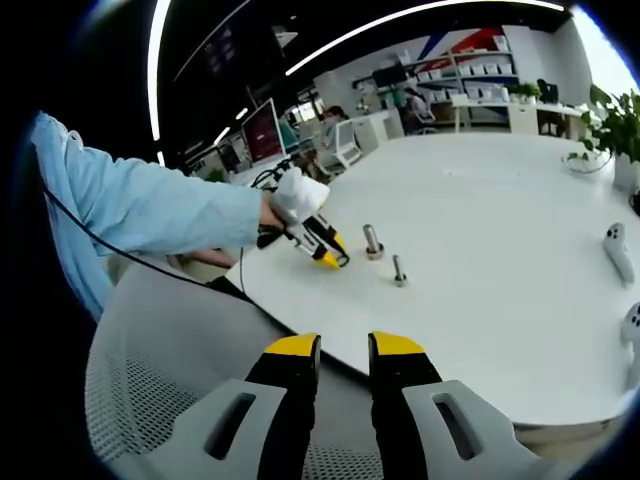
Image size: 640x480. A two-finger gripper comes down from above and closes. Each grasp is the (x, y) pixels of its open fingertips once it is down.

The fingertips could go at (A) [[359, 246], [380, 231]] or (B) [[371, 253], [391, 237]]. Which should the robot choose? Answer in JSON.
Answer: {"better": "A", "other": "misses"}

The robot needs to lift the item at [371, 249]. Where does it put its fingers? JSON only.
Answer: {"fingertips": [[358, 241], [385, 238]]}

